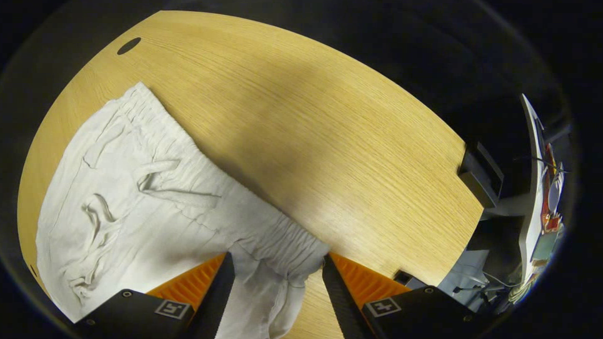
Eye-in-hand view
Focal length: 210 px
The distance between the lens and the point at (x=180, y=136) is 14.6 cm.
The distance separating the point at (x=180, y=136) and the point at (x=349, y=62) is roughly 20.2 cm.
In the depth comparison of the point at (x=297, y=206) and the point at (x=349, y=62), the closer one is the point at (x=297, y=206).
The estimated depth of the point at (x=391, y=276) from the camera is 14.1 cm.
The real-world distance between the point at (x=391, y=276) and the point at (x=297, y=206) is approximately 11.4 cm.
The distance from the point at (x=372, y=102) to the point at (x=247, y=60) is 14.4 cm.
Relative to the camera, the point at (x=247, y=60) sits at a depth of 18.7 cm.
